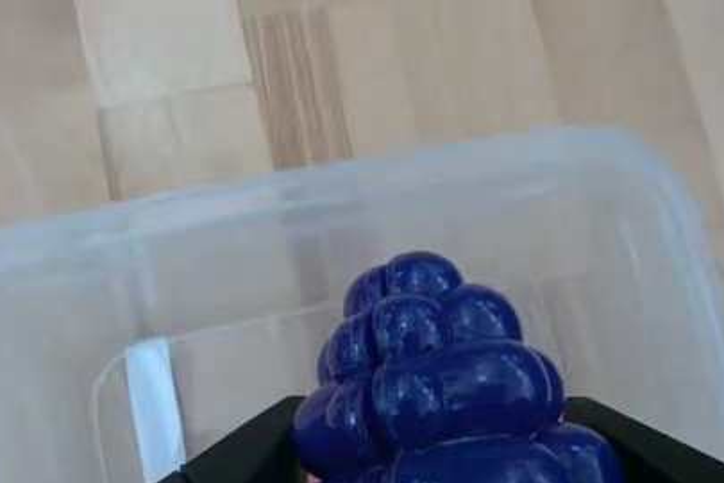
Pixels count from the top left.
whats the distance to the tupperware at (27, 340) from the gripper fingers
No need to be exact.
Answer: 12 cm
